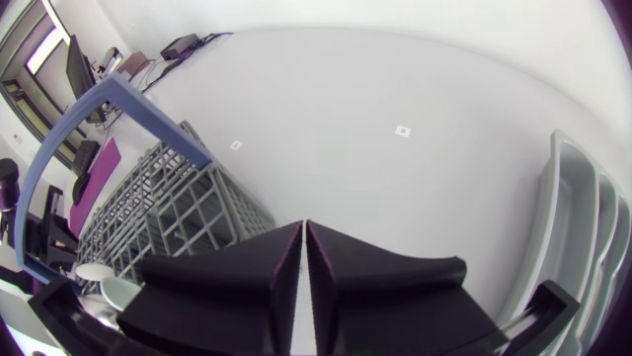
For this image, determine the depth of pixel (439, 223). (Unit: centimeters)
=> About 18.6 cm
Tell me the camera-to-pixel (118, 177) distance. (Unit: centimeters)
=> About 41.2 cm
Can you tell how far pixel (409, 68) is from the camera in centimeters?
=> About 31.9 cm
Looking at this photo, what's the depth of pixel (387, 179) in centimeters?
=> About 22.9 cm
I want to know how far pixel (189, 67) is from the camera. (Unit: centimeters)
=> About 63.2 cm
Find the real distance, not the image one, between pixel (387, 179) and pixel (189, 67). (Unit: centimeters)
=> About 71.9 cm
